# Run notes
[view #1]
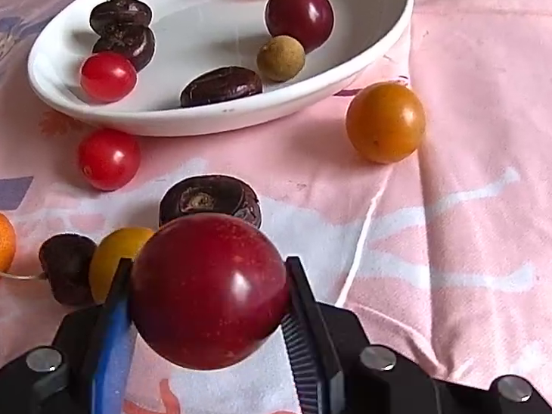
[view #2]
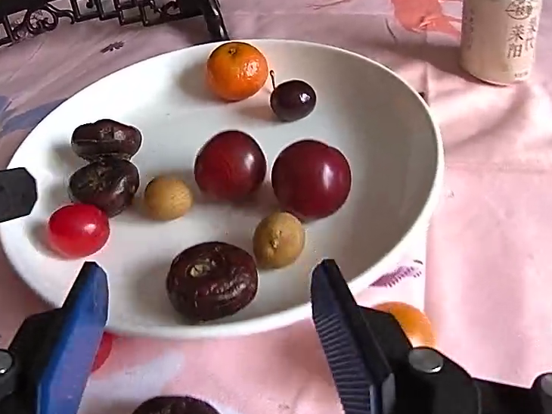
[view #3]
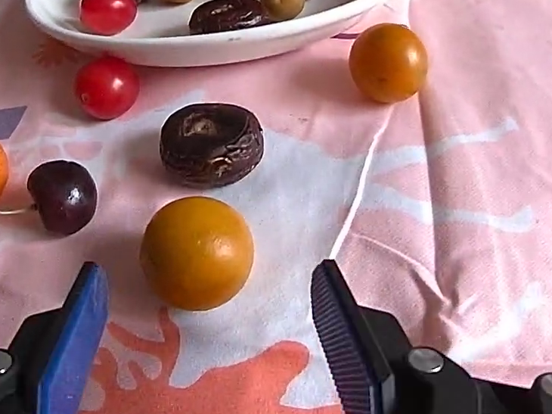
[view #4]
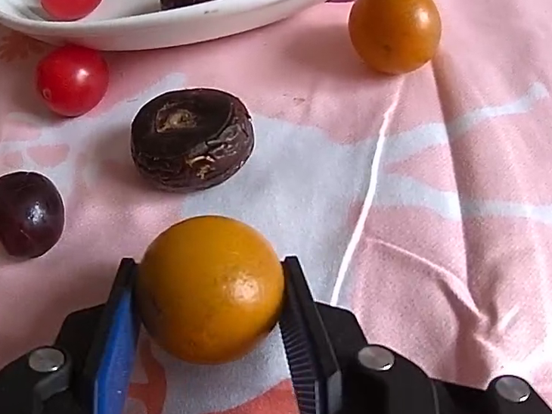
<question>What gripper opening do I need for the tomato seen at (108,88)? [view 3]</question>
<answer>Roughly 3.1 centimeters.</answer>
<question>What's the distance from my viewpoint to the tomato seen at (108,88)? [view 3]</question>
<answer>Roughly 21.5 centimeters.</answer>
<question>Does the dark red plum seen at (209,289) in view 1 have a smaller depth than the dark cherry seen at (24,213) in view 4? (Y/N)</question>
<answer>Y.</answer>
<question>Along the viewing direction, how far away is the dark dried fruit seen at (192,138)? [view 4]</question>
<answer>Roughly 14.7 centimeters.</answer>
